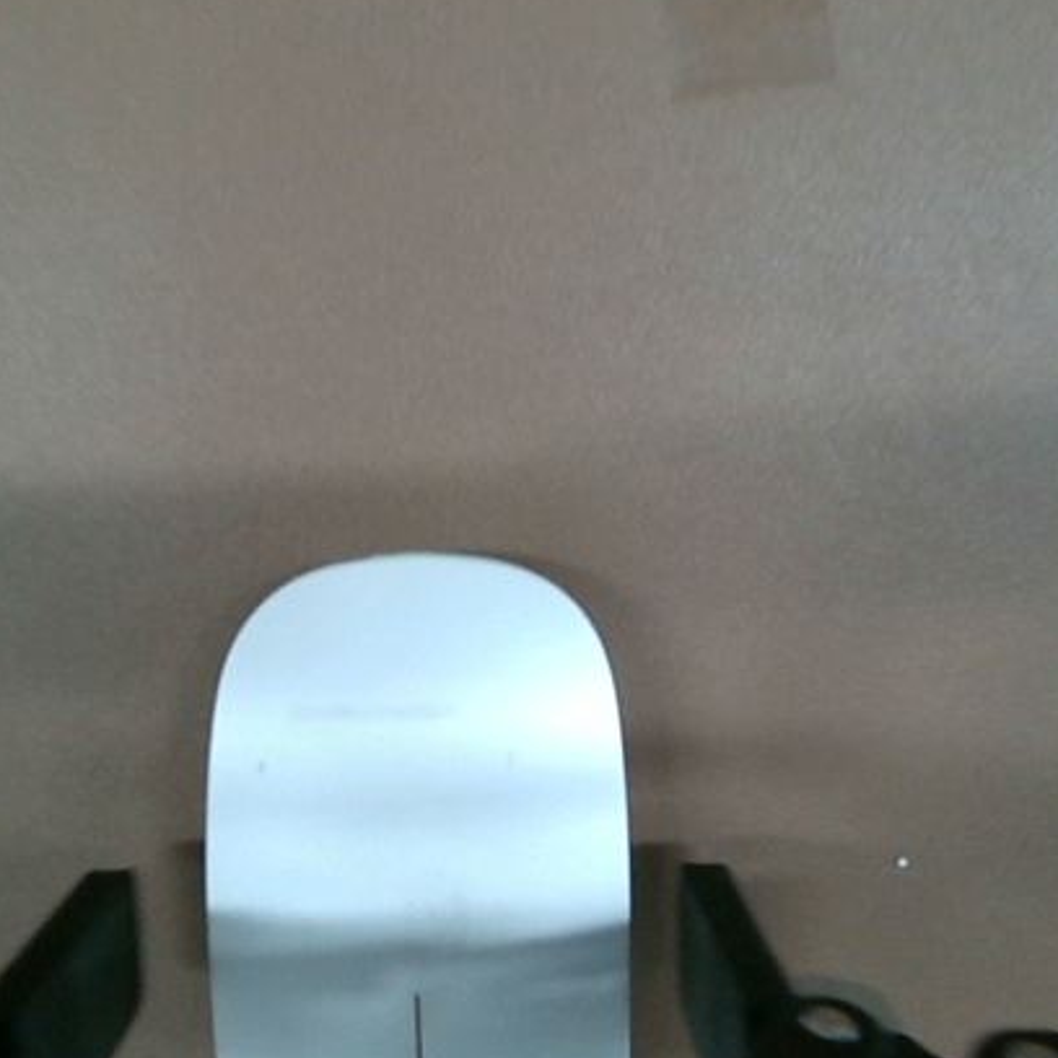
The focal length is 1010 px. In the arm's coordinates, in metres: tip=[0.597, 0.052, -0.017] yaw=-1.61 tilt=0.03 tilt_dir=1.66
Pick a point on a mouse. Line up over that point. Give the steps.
Mouse: at (416, 792)
Where the gripper would land: (411, 894)
Offset right in the picture ≈ 0.003 m
Offset up in the picture ≈ 0.027 m
Picture right, in the arm's axes = (cos(yaw), sin(yaw)) = (cos(-1.61), sin(-1.61)) = (-0.039, -0.999)
Picture up, in the arm's axes = (-sin(yaw), cos(yaw)) = (0.999, -0.039)
Move = offset right · picture right + offset up · picture up = 0.003 · (-0.039, -0.999) + 0.027 · (0.999, -0.039) = (0.027, -0.004) m
Target = tip + move = (0.597, 0.052) + (0.027, -0.004) = (0.624, 0.048) m
Length of the move = √(0.027² + (-0.004)²) = 0.027 m
Lined up before the move (within 0.02 m)? 0.027 ≥ 0.02, so no
